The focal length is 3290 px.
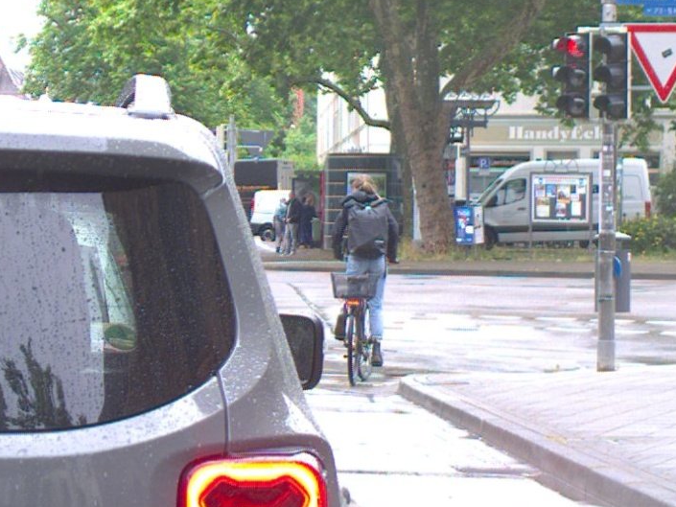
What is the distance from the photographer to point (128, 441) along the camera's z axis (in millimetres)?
4469

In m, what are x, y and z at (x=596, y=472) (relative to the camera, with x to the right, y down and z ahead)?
(1.46, 1.23, 18.66)

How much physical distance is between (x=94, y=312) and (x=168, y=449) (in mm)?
210

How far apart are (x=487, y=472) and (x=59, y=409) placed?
49.2ft

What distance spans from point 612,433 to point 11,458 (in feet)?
54.3

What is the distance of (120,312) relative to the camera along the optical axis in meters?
4.47

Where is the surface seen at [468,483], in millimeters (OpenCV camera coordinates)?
(724, 1272, 18363)

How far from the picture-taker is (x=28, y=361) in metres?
4.55

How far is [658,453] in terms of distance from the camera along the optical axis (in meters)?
19.1

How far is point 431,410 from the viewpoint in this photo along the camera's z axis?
78.9ft

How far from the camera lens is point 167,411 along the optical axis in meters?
4.42

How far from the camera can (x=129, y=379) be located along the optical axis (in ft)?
14.5

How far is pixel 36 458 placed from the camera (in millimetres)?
4339

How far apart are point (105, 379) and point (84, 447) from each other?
0.11 metres

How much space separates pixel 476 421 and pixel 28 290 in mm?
18987

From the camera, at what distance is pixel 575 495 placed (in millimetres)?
17931

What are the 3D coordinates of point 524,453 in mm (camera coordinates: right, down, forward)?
(1163, 1251, 20758)

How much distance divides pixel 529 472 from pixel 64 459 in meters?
15.0
